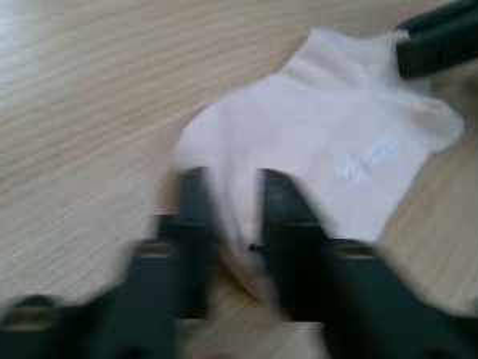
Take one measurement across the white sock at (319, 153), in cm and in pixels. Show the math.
True size ≈ 8.6 cm
Edge pixels: (265, 79), (379, 233)
Size in pixels = √((379 - 265)² + (233 - 79)²) = 192 px
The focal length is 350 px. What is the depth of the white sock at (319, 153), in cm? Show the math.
Depth = focal length · true size / size in pixels = 350 · 8.6 / 192 = 15.7 cm
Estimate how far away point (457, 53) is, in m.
0.180
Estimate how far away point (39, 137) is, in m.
0.122
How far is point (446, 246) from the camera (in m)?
0.149
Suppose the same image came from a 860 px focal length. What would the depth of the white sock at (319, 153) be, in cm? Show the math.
Depth = focal length · true size / size in pixels = 860 · 8.6 / 192 = 38.5 cm
